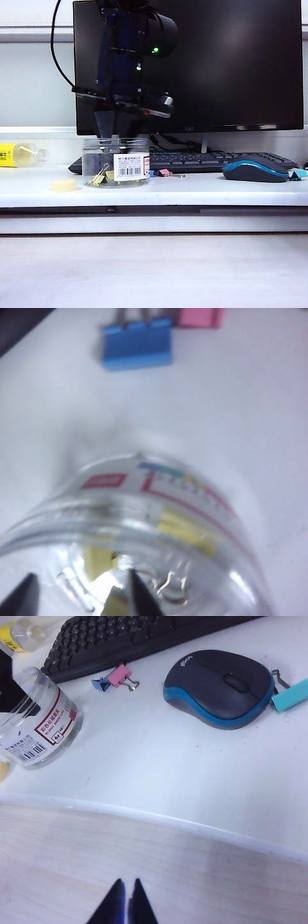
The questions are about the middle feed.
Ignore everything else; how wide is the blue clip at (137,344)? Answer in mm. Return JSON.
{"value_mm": 16}
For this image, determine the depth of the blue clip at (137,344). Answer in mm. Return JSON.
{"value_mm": 104}
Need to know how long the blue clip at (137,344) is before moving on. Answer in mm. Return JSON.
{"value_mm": 25}
